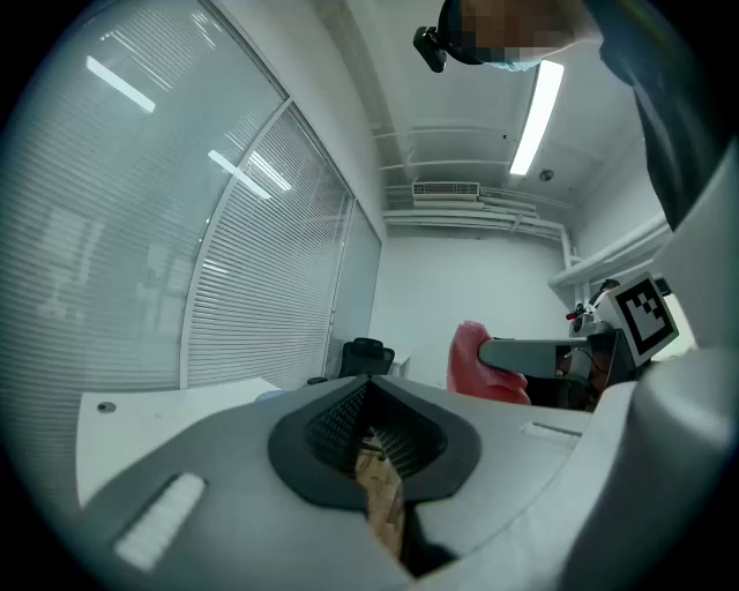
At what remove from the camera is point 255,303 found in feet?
2.673

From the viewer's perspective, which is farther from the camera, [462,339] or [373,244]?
[373,244]

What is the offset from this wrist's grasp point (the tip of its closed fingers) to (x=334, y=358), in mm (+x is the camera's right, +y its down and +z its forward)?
(-345, 568, 1471)

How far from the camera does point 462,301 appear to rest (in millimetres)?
2314

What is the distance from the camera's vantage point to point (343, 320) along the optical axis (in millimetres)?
1741

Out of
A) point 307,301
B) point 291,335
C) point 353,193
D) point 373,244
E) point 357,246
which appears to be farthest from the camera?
point 373,244

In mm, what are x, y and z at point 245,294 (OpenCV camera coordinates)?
(-615, 9, 756)

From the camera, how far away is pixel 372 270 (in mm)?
2457

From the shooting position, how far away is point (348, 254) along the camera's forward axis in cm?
173.8

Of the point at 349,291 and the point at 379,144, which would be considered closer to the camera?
the point at 349,291

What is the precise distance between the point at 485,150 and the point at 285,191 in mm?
2649

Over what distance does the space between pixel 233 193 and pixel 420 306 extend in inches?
92.83

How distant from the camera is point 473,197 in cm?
206.2

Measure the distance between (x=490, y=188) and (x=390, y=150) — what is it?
5.275 ft

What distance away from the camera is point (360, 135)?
5.355 feet

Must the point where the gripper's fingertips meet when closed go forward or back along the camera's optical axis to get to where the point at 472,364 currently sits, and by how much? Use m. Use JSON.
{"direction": "forward", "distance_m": 0.048}

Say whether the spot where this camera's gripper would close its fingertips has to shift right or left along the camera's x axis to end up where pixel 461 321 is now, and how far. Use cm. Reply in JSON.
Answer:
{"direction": "right", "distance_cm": 126.4}

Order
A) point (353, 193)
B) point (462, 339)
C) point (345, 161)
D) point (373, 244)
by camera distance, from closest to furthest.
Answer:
point (462, 339)
point (345, 161)
point (353, 193)
point (373, 244)

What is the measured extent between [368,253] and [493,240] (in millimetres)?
2058

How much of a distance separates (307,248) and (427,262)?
6.395 feet

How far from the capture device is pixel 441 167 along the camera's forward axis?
224.8cm

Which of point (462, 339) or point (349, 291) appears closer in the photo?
point (462, 339)

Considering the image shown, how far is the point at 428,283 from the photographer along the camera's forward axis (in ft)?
8.188

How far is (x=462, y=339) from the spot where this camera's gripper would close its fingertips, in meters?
0.115

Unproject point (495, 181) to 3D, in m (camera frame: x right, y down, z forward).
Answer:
(2.028, -1.796, 2.157)

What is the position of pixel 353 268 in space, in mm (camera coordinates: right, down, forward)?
(-174, -273, 1889)

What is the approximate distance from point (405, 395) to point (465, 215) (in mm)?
2853
